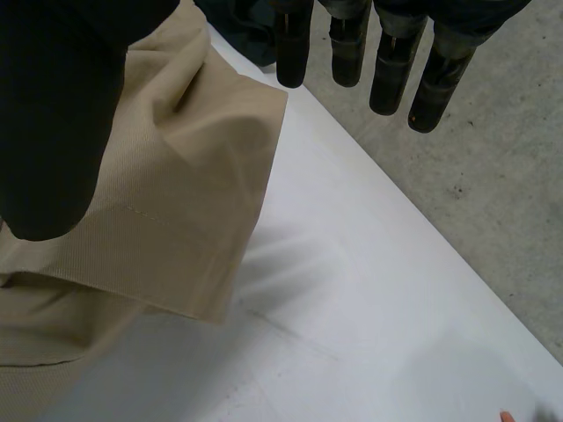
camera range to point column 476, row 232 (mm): 608
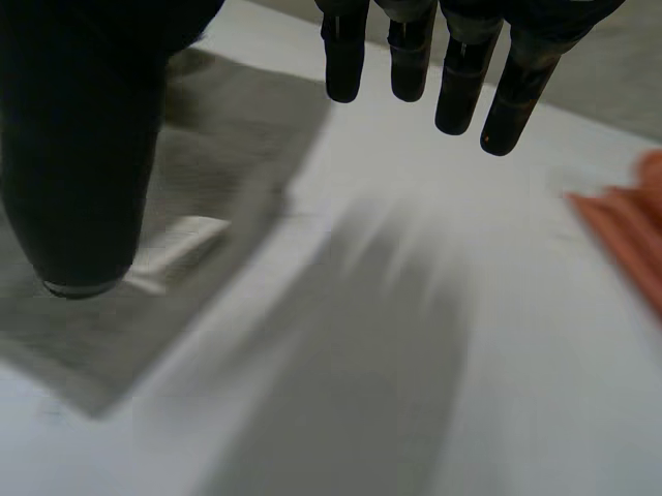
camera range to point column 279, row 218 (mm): 249
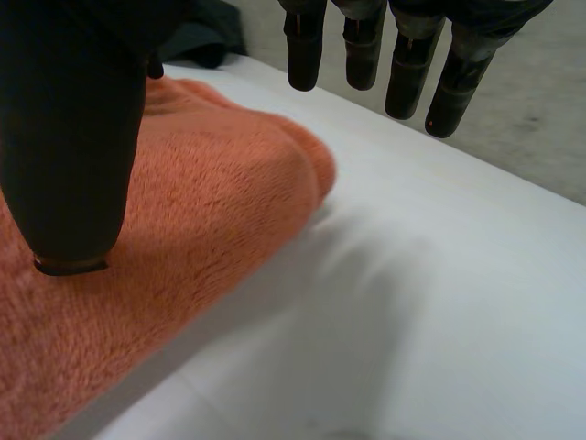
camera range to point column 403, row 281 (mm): 226
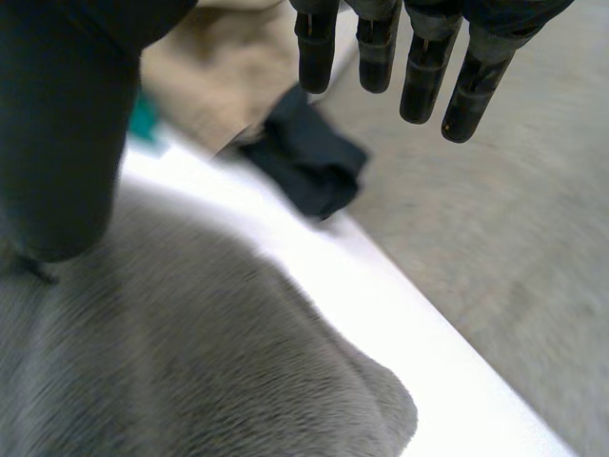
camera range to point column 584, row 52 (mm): 560
